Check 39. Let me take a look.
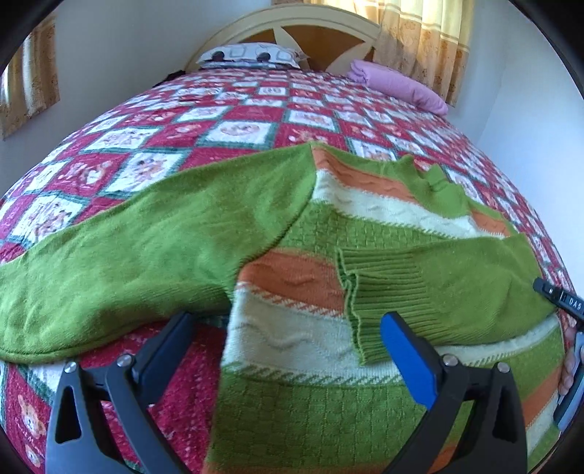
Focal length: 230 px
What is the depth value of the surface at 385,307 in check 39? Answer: Approx. 4.8 in
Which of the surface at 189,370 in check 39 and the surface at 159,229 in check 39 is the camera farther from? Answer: The surface at 159,229 in check 39
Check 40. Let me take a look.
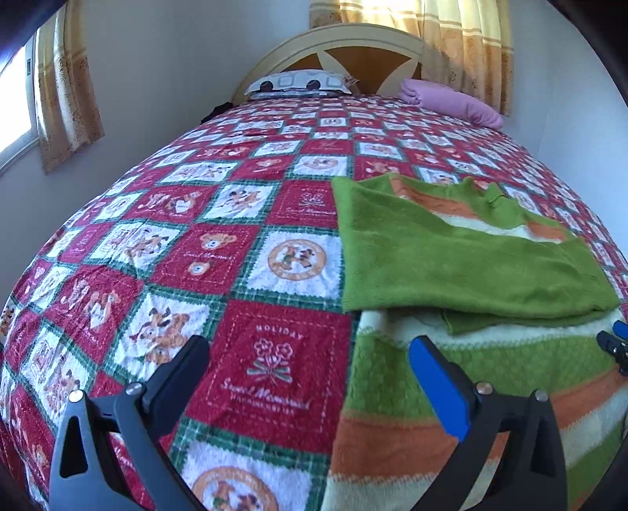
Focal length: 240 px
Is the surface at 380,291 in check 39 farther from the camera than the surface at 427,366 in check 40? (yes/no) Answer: Yes
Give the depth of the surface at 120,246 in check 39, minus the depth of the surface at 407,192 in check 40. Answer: -4.7 in
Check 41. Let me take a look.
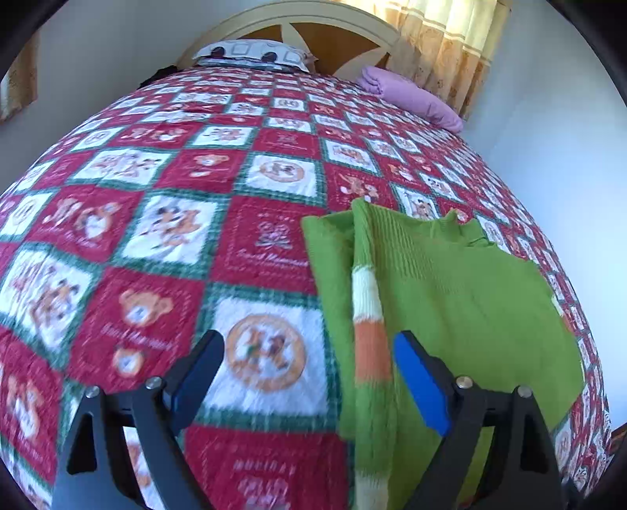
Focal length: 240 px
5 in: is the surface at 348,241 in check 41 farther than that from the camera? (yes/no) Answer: Yes
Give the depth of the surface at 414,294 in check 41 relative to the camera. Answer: Approx. 6.7 in
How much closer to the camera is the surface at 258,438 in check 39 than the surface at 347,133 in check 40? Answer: 16.4 in
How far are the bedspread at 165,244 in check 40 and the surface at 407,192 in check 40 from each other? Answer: Approx. 11.1 in
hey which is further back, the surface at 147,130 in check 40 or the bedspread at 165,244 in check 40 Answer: The surface at 147,130 in check 40
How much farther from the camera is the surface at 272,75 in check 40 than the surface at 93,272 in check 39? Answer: 36.8 in
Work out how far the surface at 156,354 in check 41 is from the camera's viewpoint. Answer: Approx. 4.7 in
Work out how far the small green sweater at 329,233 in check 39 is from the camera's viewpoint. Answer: Approx. 6.1 in
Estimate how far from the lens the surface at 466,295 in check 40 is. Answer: Approx. 5.6 in
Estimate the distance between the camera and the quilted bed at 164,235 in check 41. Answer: Approx. 6.9 in
